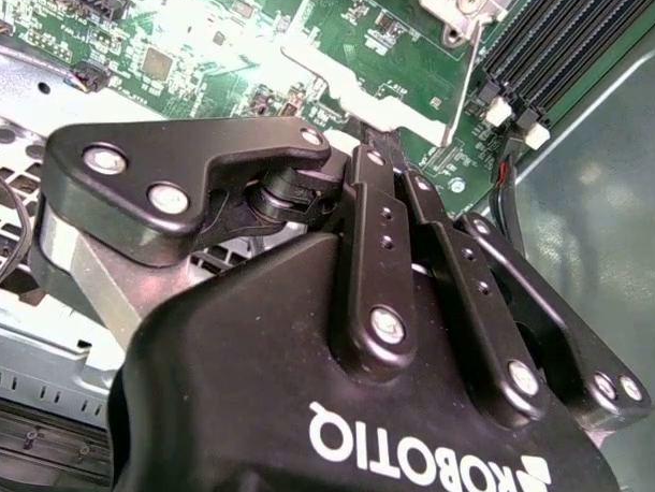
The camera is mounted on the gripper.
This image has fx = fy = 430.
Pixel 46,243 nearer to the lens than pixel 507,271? Yep.
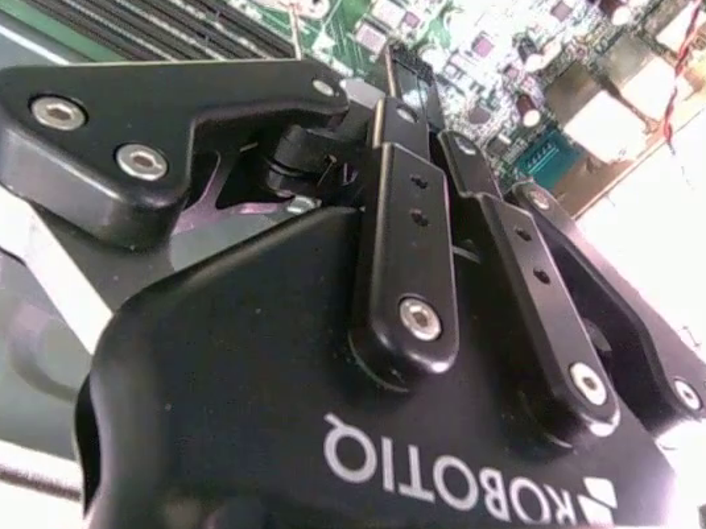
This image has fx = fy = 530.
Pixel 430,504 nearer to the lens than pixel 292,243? Yep.
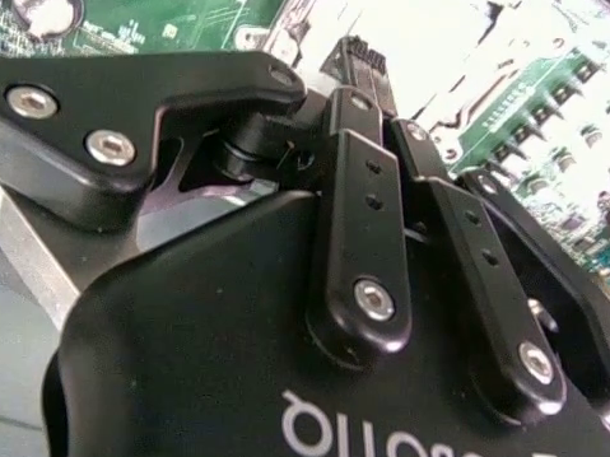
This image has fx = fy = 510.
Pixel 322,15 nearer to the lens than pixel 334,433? Nope.
